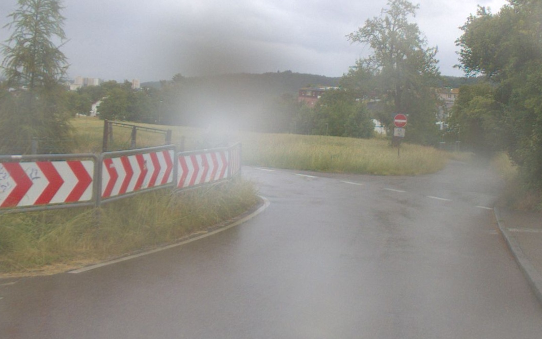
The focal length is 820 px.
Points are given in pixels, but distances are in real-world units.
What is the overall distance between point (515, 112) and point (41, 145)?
12.8 metres

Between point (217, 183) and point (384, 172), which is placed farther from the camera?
point (384, 172)

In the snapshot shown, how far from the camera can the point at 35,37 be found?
22814 millimetres

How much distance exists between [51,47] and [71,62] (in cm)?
68

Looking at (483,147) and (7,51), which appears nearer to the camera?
(7,51)

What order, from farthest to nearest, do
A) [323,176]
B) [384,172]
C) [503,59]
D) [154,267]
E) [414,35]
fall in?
[414,35] → [384,172] → [323,176] → [503,59] → [154,267]

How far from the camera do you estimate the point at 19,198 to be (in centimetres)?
989

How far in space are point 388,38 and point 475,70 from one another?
1128 inches

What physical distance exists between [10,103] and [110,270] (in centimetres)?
1290

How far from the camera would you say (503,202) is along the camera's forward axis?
942 inches

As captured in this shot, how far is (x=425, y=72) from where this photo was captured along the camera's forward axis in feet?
180

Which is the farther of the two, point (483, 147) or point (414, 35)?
point (483, 147)

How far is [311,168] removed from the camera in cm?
3430

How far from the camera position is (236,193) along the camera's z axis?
15.7 m

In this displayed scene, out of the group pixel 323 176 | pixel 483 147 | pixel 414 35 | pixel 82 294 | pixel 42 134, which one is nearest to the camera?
pixel 82 294

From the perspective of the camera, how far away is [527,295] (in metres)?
8.59

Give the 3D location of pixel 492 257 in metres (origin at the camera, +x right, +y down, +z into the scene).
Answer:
(3.14, 1.19, 11.56)

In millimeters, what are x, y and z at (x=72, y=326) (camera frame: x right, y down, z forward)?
(-1584, 1190, 6764)

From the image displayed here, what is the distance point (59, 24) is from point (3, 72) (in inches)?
83.5

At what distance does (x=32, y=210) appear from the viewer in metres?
12.1

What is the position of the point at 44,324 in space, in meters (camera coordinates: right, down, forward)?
(-1.84, 1.19, 6.87)

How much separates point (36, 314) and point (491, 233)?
397 inches

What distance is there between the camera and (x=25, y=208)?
10034 mm
